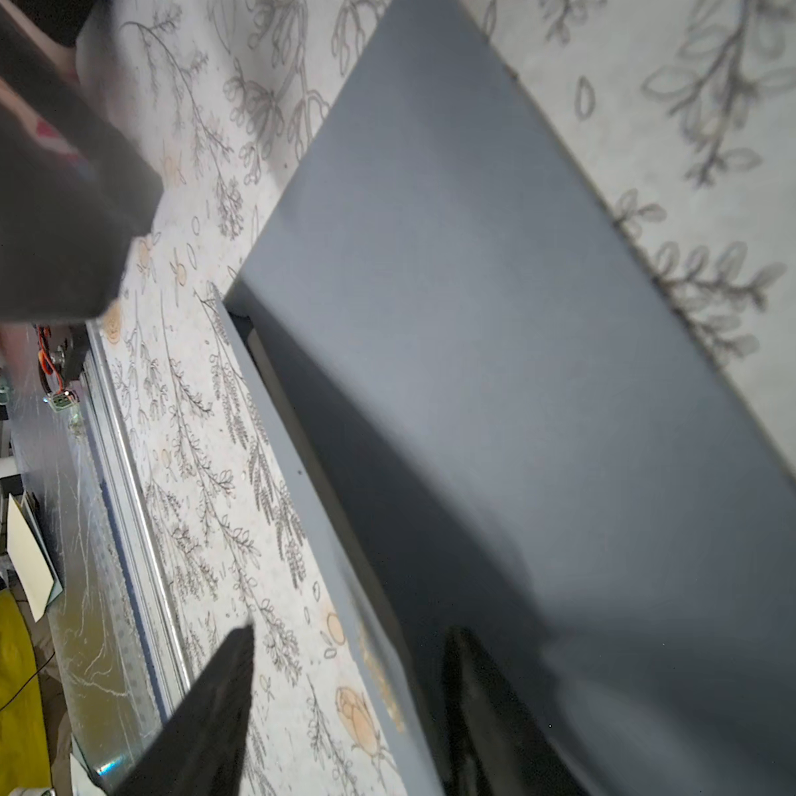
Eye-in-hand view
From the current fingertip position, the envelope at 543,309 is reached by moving 1.4 in to the right, 2.6 in up and 0.6 in forward.
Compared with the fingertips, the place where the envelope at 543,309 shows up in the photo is higher.
